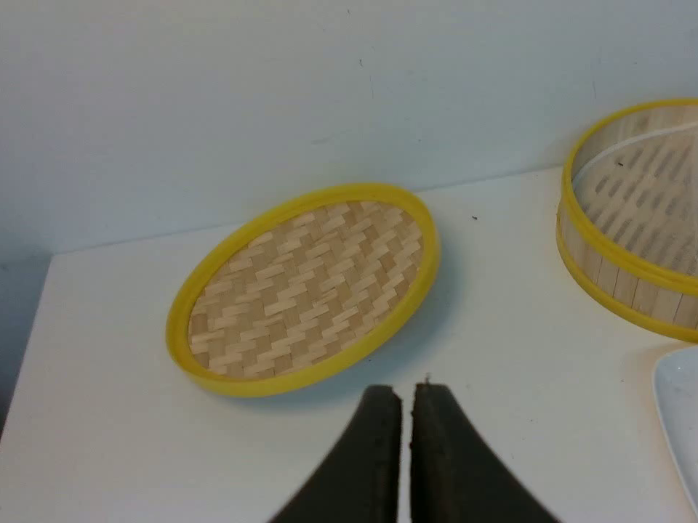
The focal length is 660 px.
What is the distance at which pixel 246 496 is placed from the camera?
0.515 meters

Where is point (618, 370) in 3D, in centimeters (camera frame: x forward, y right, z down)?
(53.6, 22.5, 9.2)

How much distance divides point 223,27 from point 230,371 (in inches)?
11.46

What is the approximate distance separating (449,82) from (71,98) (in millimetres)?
345

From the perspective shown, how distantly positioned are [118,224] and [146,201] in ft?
0.155

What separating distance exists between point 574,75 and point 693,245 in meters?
0.203

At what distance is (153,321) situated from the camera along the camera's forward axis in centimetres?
65.9

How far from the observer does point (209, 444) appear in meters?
0.553

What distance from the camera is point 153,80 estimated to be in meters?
0.602

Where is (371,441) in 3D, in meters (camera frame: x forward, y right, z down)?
(0.093, 0.003, 0.025)

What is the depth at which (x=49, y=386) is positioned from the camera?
623 millimetres

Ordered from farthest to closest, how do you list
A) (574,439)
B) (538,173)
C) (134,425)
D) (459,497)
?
(538,173)
(134,425)
(574,439)
(459,497)

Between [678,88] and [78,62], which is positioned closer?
[78,62]

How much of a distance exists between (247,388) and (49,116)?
0.319 meters

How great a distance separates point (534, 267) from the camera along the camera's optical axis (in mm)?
627

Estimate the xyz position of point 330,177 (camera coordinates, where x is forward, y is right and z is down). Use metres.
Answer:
(0.705, -0.020, -0.090)

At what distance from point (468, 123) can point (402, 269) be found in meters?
0.197

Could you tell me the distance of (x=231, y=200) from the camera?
2.350 feet

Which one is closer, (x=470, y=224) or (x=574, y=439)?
(x=574, y=439)

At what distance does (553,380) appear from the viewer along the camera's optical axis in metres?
0.539

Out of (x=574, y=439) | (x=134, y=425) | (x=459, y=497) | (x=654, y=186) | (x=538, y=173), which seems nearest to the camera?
(x=459, y=497)

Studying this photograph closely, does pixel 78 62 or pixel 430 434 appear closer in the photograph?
pixel 430 434

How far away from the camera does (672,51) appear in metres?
0.632
